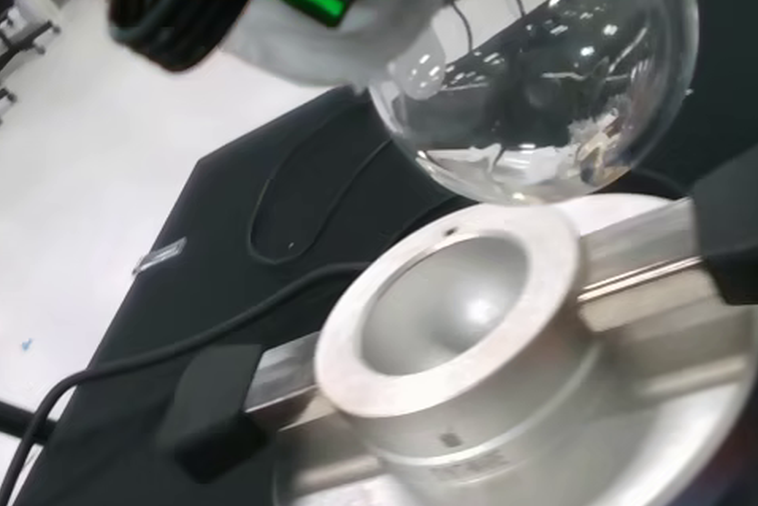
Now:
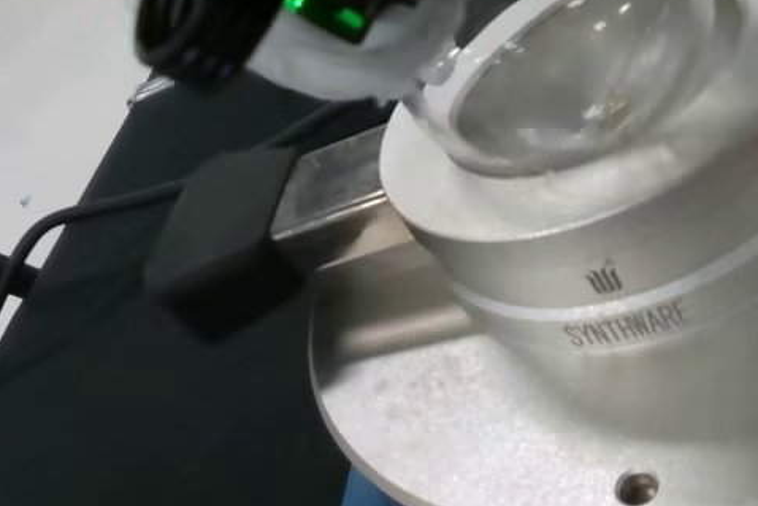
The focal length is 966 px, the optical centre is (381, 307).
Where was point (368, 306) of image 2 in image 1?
[313, 456]
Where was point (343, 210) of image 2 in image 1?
[292, 392]
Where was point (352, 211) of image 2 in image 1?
[298, 393]
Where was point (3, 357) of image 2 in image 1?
[26, 499]
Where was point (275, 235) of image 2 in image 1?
[247, 409]
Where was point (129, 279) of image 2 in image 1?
[136, 429]
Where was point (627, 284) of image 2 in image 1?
[464, 441]
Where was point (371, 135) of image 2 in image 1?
[310, 339]
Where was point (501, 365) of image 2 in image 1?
[398, 495]
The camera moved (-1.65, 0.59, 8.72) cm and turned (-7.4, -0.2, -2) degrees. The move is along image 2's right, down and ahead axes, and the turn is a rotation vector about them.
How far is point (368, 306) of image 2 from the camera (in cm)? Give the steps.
Match in image 1: (313, 456)
Lens distortion: small
Corrected for the turn = (313, 456) rotated by (7.4, 0.2, 2) degrees = (314, 328)
Parallax in x = 314 − 368 = -54 px
Pixels from centre = 314 − 381 = -67 px
Depth = (focal length × move right − pixels from centre × move ahead) ÷ parallax = (966 × (-1.65) − (-67) × 8.72) ÷ (-54) = (-1593.9 − (-584.24)) ÷ (-54) = -1009.66 ÷ (-54) = 18.7 cm
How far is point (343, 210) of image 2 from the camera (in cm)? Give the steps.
Match in image 1: (292, 392)
Lens distortion: small
Corrected for the turn = (292, 392) rotated by (7.4, 0.2, 2) degrees = (295, 264)
Parallax in y = 264 − 210 = 54 px
Pixels from centre = 264 − 307 = -43 px
Depth = (focal length × move down − pixels from centre × move ahead) ÷ parallax = (966 × 0.59 − (-43) × 8.72) ÷ 54 = (569.94 − (-374.96)) ÷ 54 = 944.9 ÷ 54 = 17.5 cm
